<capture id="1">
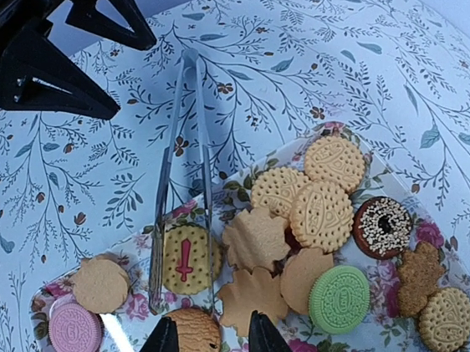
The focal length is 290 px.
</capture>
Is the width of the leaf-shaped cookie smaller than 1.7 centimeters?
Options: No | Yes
No
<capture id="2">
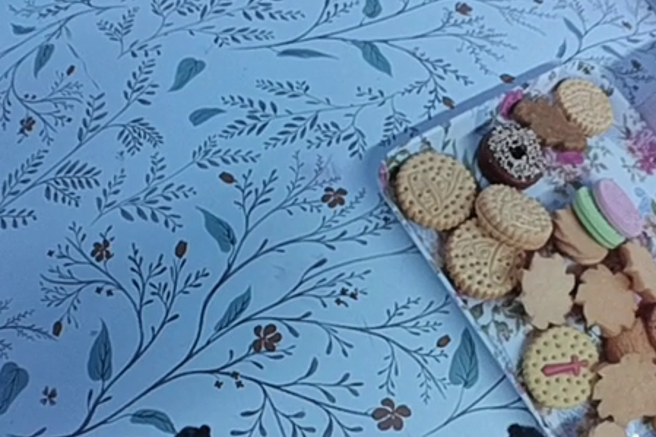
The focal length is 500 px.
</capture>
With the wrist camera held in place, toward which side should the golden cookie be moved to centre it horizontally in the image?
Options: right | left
left
